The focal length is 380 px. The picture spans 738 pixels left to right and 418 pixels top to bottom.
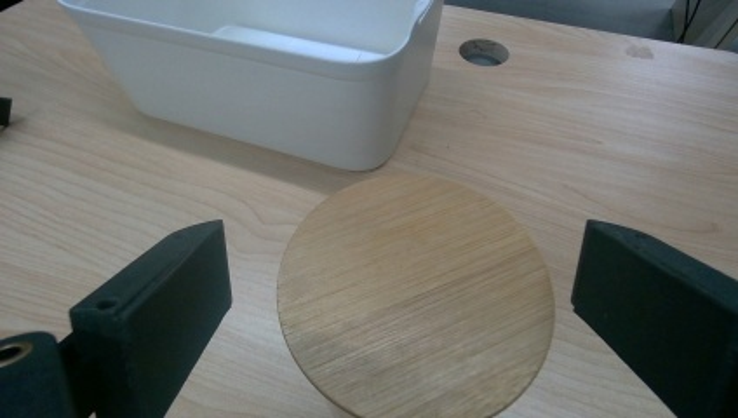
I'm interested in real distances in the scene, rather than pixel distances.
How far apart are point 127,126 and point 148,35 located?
0.111 meters

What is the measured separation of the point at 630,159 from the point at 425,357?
290 millimetres

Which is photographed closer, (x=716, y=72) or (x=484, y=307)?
(x=484, y=307)

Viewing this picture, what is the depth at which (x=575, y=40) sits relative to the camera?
39.1 cm

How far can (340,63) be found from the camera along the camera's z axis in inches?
8.10

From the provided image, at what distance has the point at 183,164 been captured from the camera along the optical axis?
29.2 centimetres

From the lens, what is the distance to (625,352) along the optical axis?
77mm

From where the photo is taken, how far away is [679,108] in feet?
1.061

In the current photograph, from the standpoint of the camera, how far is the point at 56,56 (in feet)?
1.266

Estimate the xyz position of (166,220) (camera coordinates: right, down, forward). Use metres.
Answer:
(-0.140, 0.007, 0.261)

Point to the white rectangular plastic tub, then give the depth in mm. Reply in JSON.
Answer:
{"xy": [261, 79], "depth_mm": 235}

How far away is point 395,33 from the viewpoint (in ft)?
1.165

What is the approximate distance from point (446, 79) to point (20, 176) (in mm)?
360

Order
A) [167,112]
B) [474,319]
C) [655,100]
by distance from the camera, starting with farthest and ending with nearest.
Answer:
[655,100]
[167,112]
[474,319]

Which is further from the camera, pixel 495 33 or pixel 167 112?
pixel 495 33

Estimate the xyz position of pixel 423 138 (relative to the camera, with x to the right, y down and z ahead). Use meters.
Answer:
(0.046, -0.058, 0.306)

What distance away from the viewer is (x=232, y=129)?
29.0cm

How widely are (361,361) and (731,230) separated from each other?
0.297 meters
